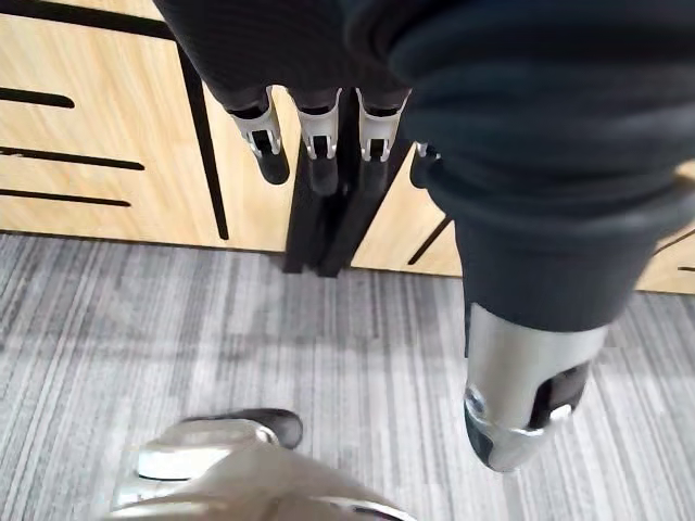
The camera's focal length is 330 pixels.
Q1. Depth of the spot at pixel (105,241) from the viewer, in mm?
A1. 689mm.

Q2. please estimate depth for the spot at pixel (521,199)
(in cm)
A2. 5.1cm.

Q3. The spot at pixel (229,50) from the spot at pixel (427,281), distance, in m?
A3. 0.773m.

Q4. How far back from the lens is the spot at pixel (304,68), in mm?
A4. 73mm.

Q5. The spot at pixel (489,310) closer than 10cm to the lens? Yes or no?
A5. Yes.

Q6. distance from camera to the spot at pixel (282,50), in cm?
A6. 6.9cm.

